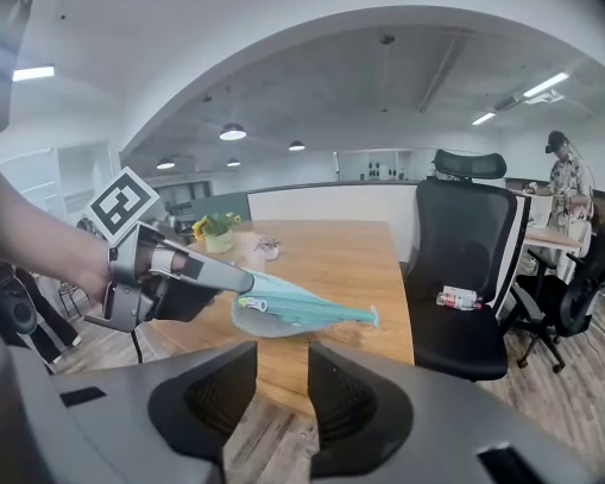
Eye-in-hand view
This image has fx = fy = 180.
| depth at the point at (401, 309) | 0.33 m. |
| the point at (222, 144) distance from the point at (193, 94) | 3.83 m. |
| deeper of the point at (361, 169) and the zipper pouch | The point at (361, 169). |
